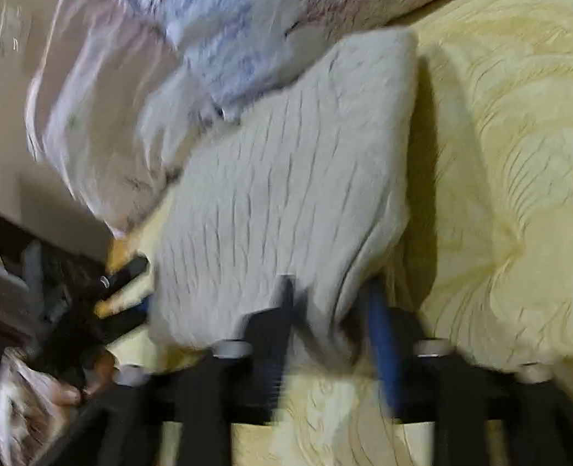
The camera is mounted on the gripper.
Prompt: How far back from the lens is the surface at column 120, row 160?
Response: Approximately 507 mm.

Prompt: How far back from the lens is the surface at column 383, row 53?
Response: Approximately 160 mm.

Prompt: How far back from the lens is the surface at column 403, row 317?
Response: Approximately 92 mm.

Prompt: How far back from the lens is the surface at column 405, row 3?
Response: Approximately 218 mm.

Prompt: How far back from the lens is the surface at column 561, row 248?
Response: Approximately 104 mm.

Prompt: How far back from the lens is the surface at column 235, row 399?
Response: Approximately 73 mm.

